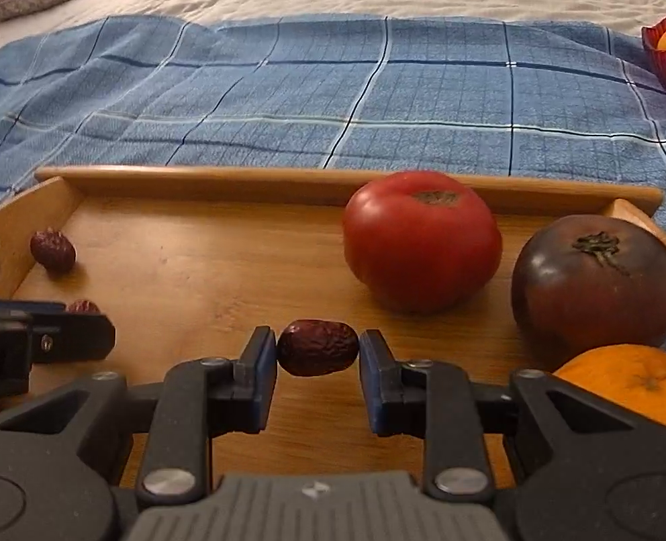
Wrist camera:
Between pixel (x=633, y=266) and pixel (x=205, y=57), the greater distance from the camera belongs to pixel (x=205, y=57).
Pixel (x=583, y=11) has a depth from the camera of 477 mm.
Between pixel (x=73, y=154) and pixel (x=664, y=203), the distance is 400 mm.
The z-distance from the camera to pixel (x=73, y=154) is 337 mm.
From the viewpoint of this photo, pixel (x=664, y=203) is 235 mm away.
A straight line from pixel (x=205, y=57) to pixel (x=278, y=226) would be 278 mm long.
